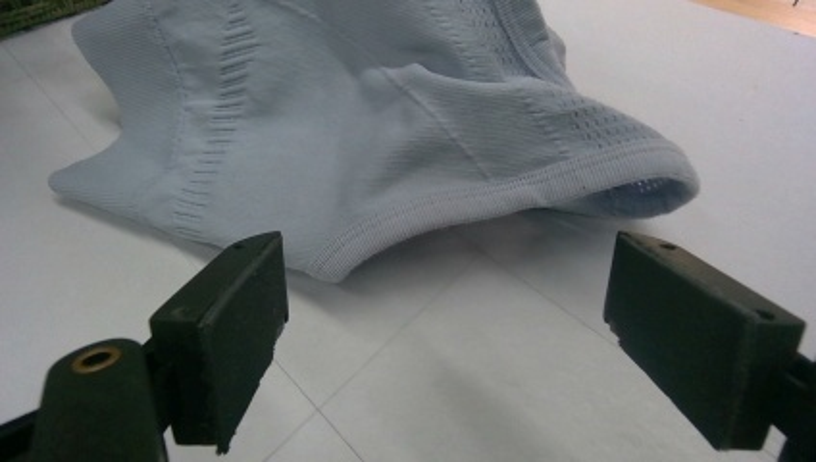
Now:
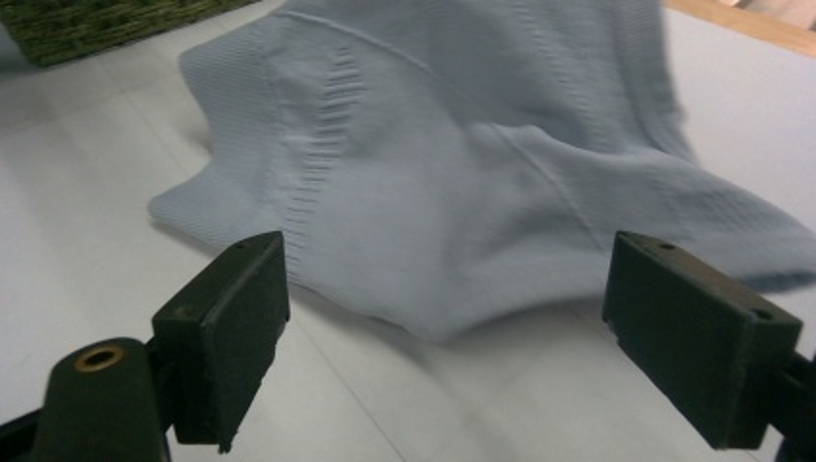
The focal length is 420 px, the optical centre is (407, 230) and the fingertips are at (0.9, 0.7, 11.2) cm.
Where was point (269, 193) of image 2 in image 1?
[175, 159]
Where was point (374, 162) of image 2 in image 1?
[275, 119]
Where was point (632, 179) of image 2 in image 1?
[505, 104]
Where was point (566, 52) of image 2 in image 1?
out of view
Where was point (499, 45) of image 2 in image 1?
out of view
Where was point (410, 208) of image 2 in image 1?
[310, 159]
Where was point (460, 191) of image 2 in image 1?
[355, 136]
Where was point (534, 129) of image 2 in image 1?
[414, 66]
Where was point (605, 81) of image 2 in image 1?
[475, 13]
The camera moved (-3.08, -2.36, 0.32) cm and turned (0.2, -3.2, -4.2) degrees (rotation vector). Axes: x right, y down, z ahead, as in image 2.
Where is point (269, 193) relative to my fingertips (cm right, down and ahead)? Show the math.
In image 1: (175, 159)
Lens distortion: small
Corrected for the turn = (175, 159) rotated by (-0.2, 3.2, 4.2) degrees = (210, 147)
Shift in x = 210 - 269 = -59 px
Pixels from centre = 210 - 407 = -197 px
Depth = (focal length × move right - pixels from centre × move ahead) / shift = (420 × (-3.08) - (-197) × 0.32) / (-59) = (-1293.6 - (-63.04)) / (-59) = -1230.56 / (-59) = 20.9 cm
Right of the camera = (x - centre x) × depth / focal length = (269 - 407) × 20.9 / 420 = -6.9 cm
Down from the camera = (y - centre y) × depth / focal length = (193 - 230) × 20.9 / 420 = -1.8 cm
Offset = (right, down, depth) - fingertips = (-6.9, -1.8, 20.9) - (0.9, 0.7, 11.2) = (-7.8, -2.5, 9.7) cm
Would the fingertips close on that exact spot? no
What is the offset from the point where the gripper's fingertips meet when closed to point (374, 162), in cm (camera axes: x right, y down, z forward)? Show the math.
In image 1: (275, 119)
Lens distortion: small
Corrected for the turn = (275, 119) rotated by (-0.2, 3.2, 4.2) degrees = (309, 114)
Shift in x = 309 - 374 = -65 px
Pixels from centre = 309 - 407 = -98 px
Depth = (focal length × move right - pixels from centre × move ahead) / shift = (420 × (-3.08) - (-98) × 0.32) / (-65) = (-1293.6 - (-31.36)) / (-65) = -1262.24 / (-65) = 19.4 cm
Right of the camera = (x - centre x) × depth / focal length = (374 - 407) × 19.4 / 420 = -1.5 cm
Down from the camera = (y - centre y) × depth / focal length = (162 - 230) × 19.4 / 420 = -3.1 cm
Offset = (right, down, depth) - fingertips = (-1.5, -3.1, 19.4) - (0.9, 0.7, 11.2) = (-2.4, -3.8, 8.2) cm
Would the fingertips close on that exact spot? no
